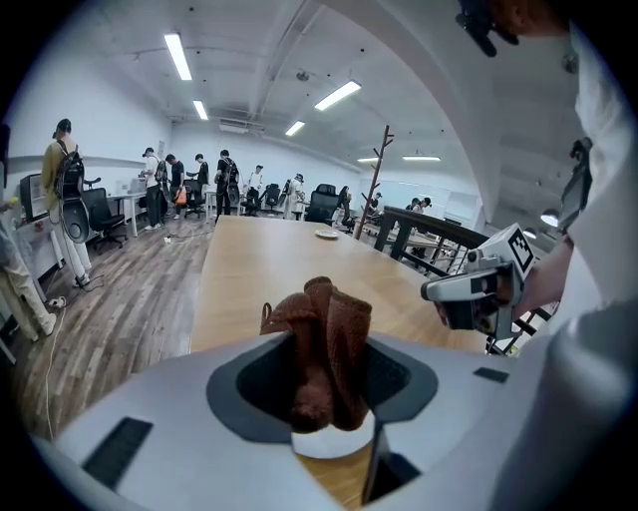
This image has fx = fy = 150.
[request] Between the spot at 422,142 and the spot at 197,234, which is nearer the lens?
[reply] The spot at 197,234.
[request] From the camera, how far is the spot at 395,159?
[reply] 4.35 meters.
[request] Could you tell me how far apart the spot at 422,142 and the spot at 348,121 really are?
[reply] 2.13 meters.
